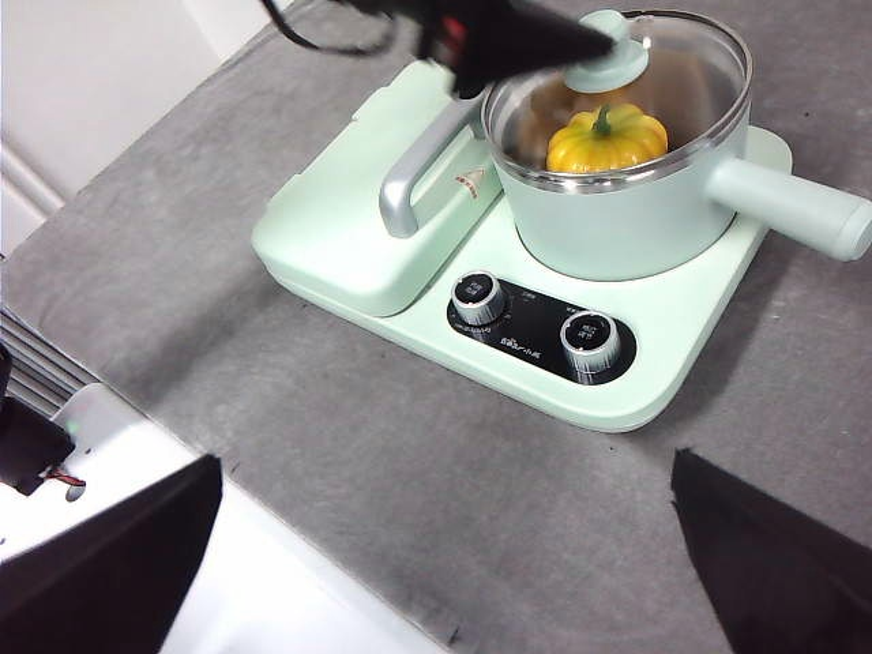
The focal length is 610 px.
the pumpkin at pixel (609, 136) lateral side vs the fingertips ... Right
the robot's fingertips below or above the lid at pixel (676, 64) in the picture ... Below
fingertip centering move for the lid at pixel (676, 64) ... Right by 146 mm, then up by 84 mm
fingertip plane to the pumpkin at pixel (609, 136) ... 315 mm
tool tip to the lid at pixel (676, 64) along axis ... 322 mm
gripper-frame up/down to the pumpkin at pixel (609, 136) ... Up by 41 mm
